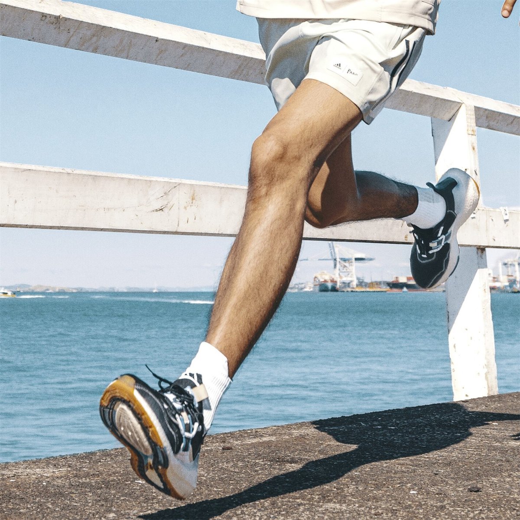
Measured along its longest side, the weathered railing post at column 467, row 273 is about three feet.
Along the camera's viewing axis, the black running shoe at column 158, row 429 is six feet out.
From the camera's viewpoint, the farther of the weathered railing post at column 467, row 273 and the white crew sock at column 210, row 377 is the weathered railing post.
